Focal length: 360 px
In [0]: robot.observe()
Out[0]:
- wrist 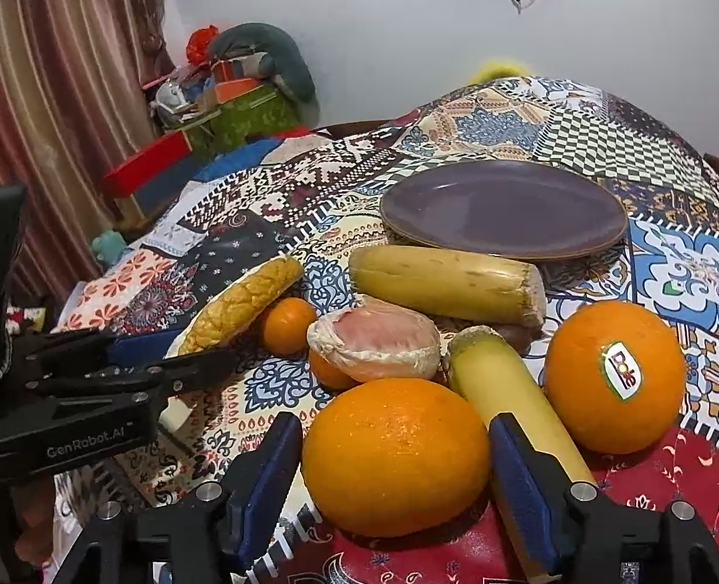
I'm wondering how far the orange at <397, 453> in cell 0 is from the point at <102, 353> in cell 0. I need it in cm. 17.3
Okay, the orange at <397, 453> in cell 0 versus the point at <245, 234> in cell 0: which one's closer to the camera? orange at <397, 453> in cell 0
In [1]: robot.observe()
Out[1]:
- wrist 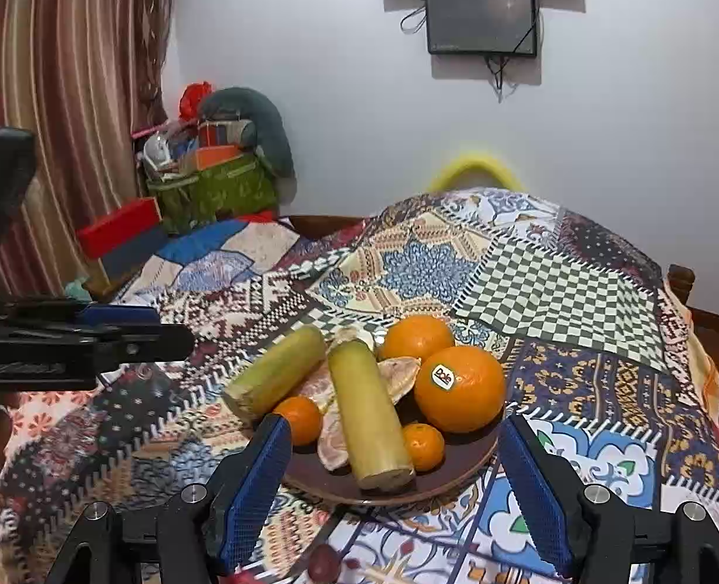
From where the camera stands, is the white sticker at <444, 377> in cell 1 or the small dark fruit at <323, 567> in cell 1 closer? small dark fruit
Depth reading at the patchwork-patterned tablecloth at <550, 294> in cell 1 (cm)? 42.3
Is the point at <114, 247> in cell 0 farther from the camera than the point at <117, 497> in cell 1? Yep.
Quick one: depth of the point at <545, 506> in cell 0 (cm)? 6.1
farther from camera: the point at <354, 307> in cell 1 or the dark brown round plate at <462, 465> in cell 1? point at <354, 307> in cell 1
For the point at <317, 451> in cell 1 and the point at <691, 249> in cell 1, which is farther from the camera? point at <691, 249> in cell 1
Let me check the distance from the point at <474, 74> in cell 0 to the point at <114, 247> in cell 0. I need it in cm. 168.0
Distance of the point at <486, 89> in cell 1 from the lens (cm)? 113.6
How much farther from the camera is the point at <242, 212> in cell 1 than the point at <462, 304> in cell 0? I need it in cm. 142.4
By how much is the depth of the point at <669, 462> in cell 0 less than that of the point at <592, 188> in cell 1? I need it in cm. 102.0
